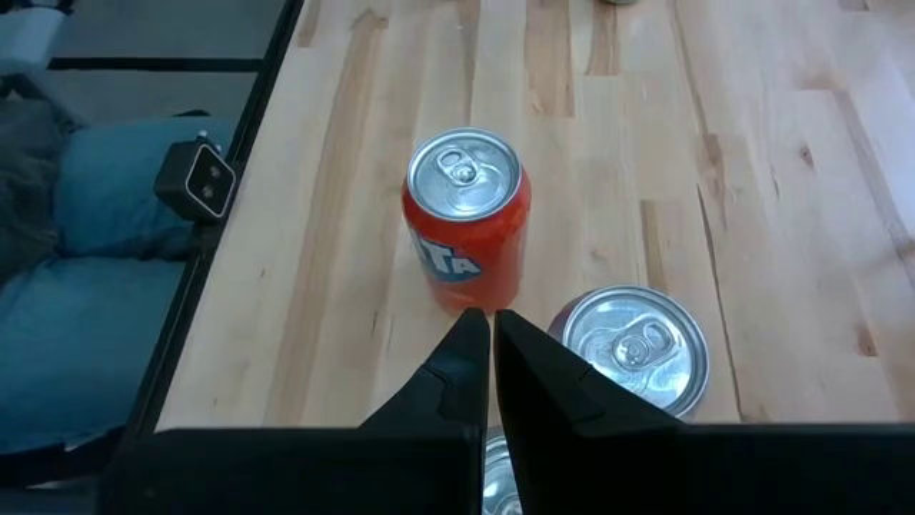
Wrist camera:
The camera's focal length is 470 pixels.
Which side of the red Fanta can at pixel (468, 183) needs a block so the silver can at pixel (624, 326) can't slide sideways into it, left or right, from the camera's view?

right

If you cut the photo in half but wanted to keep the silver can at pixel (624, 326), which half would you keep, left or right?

right

